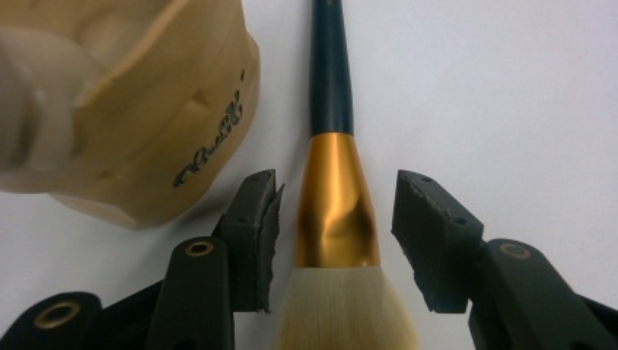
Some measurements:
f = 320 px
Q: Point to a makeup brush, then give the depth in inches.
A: [335, 203], 4 in
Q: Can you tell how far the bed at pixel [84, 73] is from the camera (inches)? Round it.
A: Not found.
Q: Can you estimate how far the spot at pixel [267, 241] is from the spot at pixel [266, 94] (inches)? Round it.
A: 3
